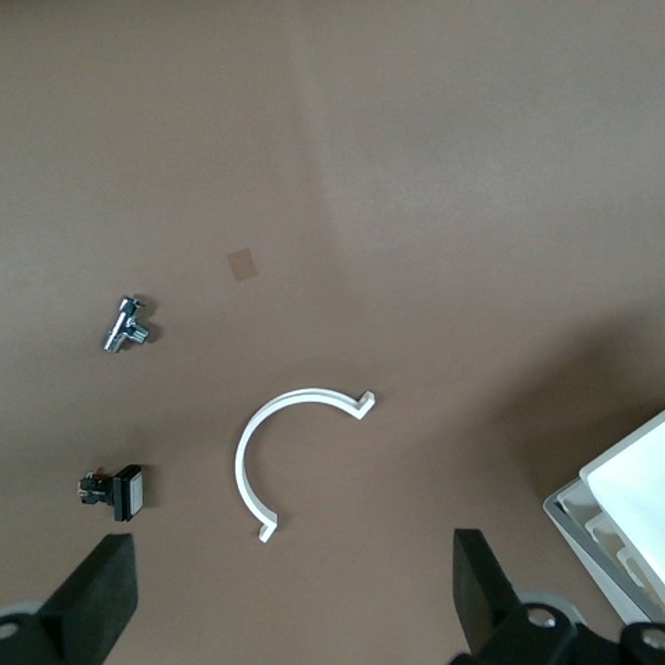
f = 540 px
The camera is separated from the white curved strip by 56.5 cm.
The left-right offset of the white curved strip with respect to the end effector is 3.6 cm to the right.
